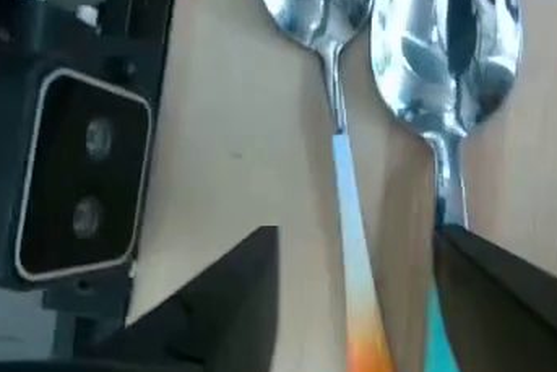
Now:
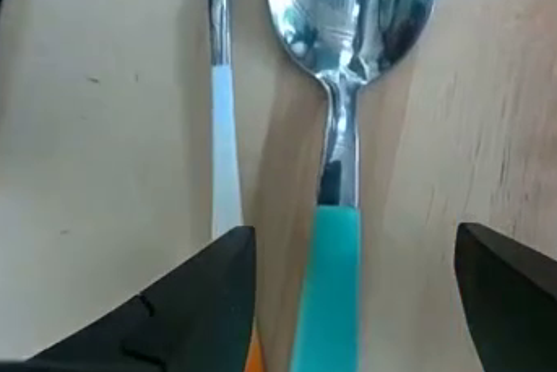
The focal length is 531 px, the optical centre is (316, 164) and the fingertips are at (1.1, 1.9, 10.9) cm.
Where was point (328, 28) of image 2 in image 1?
[430, 96]
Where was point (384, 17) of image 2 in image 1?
[477, 87]
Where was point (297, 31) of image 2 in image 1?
[406, 105]
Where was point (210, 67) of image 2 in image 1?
[330, 136]
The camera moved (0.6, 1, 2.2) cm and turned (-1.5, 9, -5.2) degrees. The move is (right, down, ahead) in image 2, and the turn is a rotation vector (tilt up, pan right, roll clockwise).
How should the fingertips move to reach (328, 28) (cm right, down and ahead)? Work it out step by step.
Same point in image 1: (430, 96)
Lens distortion: small
With the camera's turn undone = (430, 96) rotated by (1.5, -9, 5.2) degrees = (351, 90)
Parallax in y = 90 - 28 = 62 px
Pixels from centre = 90 - 164 = -74 px
Depth = (focal length · move down - pixels from centre · move ahead) / parallax = (531 · 1 - (-74) · 2.2) / 62 = (531 - (-162.8)) / 62 = 693.8 / 62 = 11.2 cm
Right of the camera = (x - centre x) · depth / focal length = (328 - 316) · 11.2 / 531 = 0.3 cm
Down from the camera = (y - centre y) · depth / focal length = (28 - 164) · 11.2 / 531 = -2.9 cm
Offset = (right, down, depth) - fingertips = (0.3, -2.9, 11.2) - (1.1, 1.9, 10.9) = (-0.8, -4.8, 0.3) cm
Would closing now pinch that exact spot? no
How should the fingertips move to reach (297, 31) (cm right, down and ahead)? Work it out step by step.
Same point in image 1: (406, 105)
Lens distortion: small
With the camera's turn undone = (406, 105) rotated by (1.5, -9, 5.2) degrees = (328, 96)
Parallax in y = 96 - 31 = 65 px
Pixels from centre = 96 - 164 = -68 px
Depth = (focal length · move down - pixels from centre · move ahead) / parallax = (531 · 1 - (-68) · 2.2) / 65 = (531 - (-149.6)) / 65 = 680.6 / 65 = 10.5 cm
Right of the camera = (x - centre x) · depth / focal length = (297 - 316) · 10.5 / 531 = -0.4 cm
Down from the camera = (y - centre y) · depth / focal length = (31 - 164) · 10.5 / 531 = -2.6 cm
Offset = (right, down, depth) - fingertips = (-0.4, -2.6, 10.5) - (1.1, 1.9, 10.9) = (-1.5, -4.5, -0.4) cm
Would closing now pinch that exact spot? no
